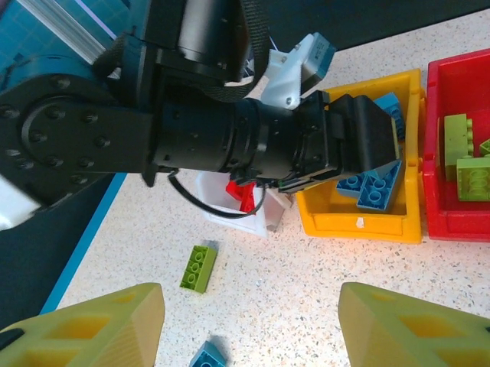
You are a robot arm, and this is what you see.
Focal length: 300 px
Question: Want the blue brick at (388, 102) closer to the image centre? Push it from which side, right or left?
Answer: right

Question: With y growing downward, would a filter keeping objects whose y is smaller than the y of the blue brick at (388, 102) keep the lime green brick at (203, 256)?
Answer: no

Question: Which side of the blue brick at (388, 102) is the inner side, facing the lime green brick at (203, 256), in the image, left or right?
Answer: left

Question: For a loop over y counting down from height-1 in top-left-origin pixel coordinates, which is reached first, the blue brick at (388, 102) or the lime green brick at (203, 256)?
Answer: the lime green brick

